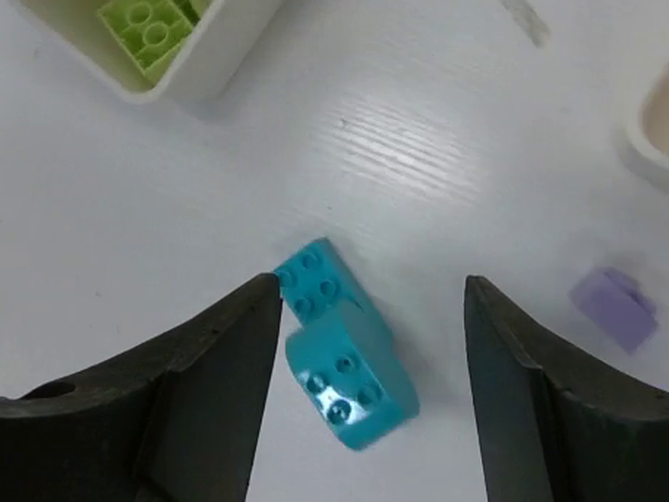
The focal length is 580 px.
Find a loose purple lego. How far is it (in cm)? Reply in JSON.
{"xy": [614, 305], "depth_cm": 25.7}
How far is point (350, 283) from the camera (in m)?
0.292
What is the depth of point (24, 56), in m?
0.334
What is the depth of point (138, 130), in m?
0.323
